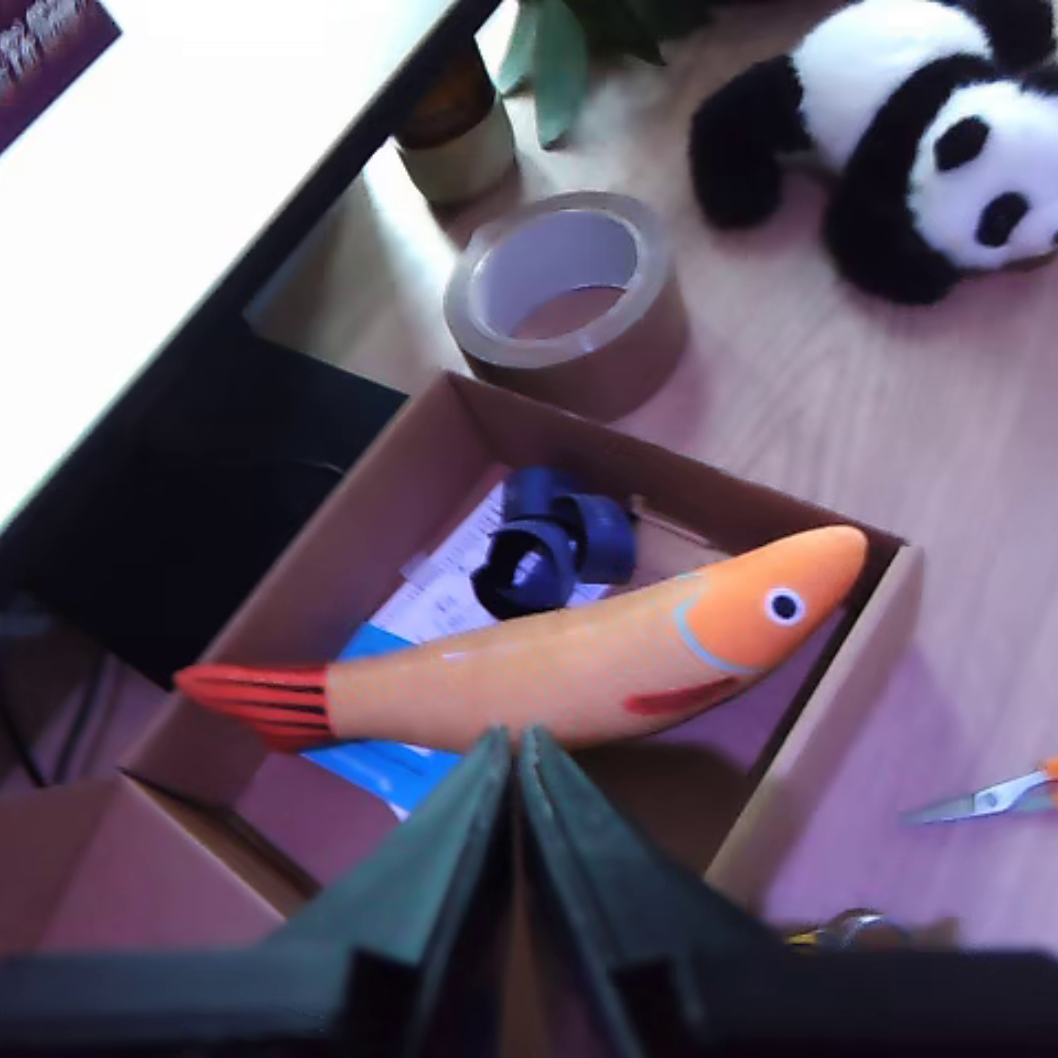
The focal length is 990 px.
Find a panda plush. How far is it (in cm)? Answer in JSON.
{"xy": [973, 153], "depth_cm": 39.2}
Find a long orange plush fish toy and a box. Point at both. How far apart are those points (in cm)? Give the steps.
Long orange plush fish toy: pixel (624, 666), depth ~ 33.1 cm
Box: pixel (721, 787), depth ~ 35.5 cm
Gap in the image plane ~ 5.9 cm
Depth gap = 35.5 - 33.1 = 2.4 cm
Straight-line distance = sqrt(gap in the image plane**2 + depth gap**2) = sqrt(5.9**2 + 2.4**2) = 6.4 cm
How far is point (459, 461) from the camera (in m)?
0.439
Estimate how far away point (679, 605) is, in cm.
32.6
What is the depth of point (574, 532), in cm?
38.5
